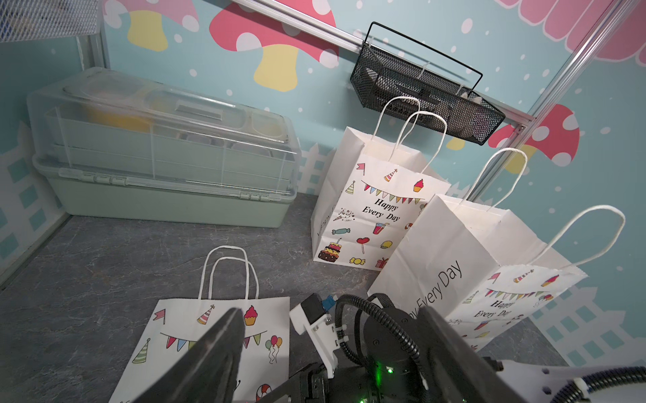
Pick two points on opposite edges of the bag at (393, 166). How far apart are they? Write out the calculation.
Actual span ≈ 36.9 cm
Opposite edges: (351, 265), (418, 110)
Span in the image = √((418 - 351)² + (265 - 110)²) = 169 px
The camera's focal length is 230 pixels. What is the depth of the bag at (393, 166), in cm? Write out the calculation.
Depth = focal length · actual span / span in the image = 230 · 36.9 / 169 = 50.2 cm
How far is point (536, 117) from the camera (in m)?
0.747
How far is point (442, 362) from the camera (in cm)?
6.8
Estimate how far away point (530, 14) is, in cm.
59.7
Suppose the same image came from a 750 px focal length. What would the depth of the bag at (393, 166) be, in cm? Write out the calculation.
Depth = focal length · actual span / span in the image = 750 · 36.9 / 169 = 163.8 cm
